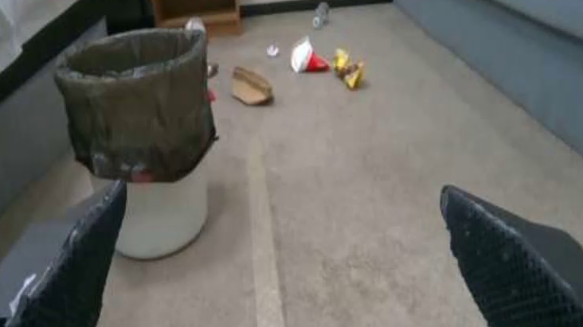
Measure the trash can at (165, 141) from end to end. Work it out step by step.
Real span ≈ 23.4 cm
Edges: (74, 151), (215, 137)
Apparent span = sqrt((215 - 74)^2 + (151 - 137)^2) = 142 px
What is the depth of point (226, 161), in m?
0.915
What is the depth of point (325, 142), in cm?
94.1
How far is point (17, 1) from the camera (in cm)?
74.9
